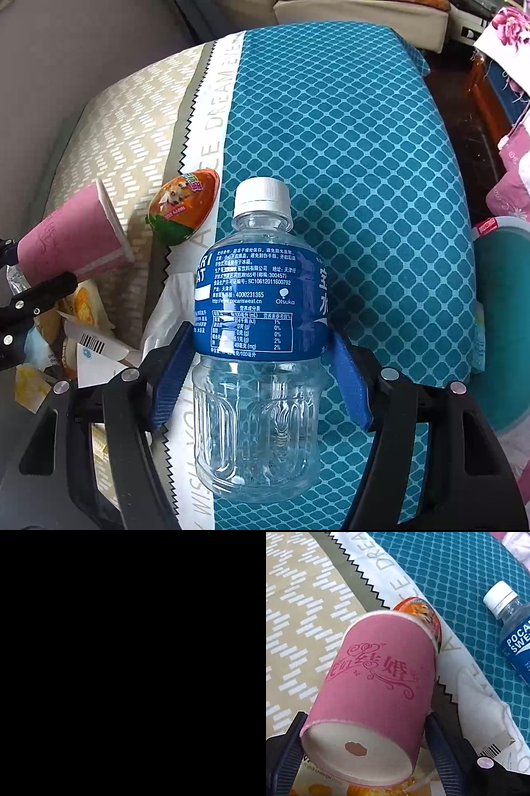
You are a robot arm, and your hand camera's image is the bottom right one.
Jaw opening for the pink paper cup at (373, 686)? Tell me briefly.
5.7 cm wide.
Find the depth of the pink paper cup at (373, 686). Tell me briefly.
About 10.4 cm from the camera.
